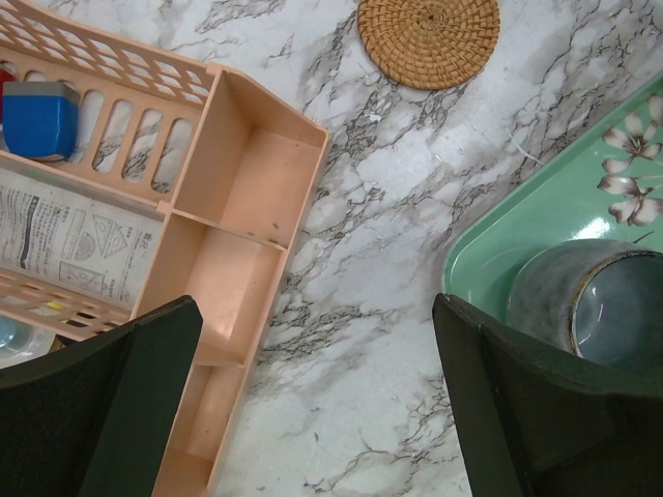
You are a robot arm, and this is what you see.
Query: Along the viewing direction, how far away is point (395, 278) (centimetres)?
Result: 30.2 centimetres
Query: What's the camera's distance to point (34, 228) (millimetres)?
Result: 286 millimetres
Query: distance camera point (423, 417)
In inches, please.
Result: 11.7 inches
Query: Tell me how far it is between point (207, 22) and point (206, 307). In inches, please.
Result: 8.6 inches
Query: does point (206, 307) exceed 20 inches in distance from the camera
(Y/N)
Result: N
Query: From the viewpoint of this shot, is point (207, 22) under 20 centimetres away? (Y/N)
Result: N
